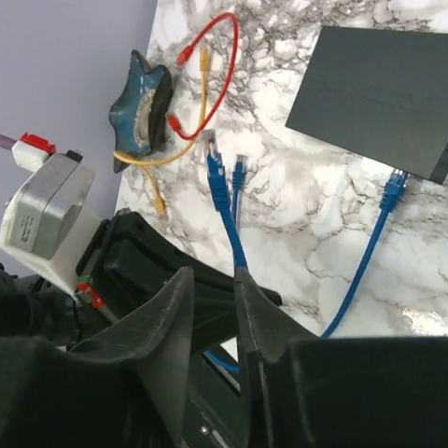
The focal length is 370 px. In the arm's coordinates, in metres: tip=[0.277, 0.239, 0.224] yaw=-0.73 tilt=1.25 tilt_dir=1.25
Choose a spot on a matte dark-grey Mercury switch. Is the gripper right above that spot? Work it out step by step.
Matte dark-grey Mercury switch: at (397, 98)
Where the gripper would land: (431, 280)
Error right in the picture ≈ 0.003 m
Error up in the picture ≈ 0.139 m
Picture right, in the arm's axes = (cos(yaw), sin(yaw)) = (cos(-0.73), sin(-0.73)) = (0.745, -0.667)
Picture up, in the arm's axes = (-sin(yaw), cos(yaw)) = (0.667, 0.745)
Move = error right × picture right + error up × picture up = 0.003 × (0.745, -0.667) + 0.139 × (0.667, 0.745) = (0.095, 0.102) m
New position = tip + move = (0.277, 0.239) + (0.095, 0.102) = (0.372, 0.341) m
Distance to move = √(0.095² + 0.102²) = 0.139 m
Lined up (within 0.02 m)? 0.139 ≥ 0.02, so no
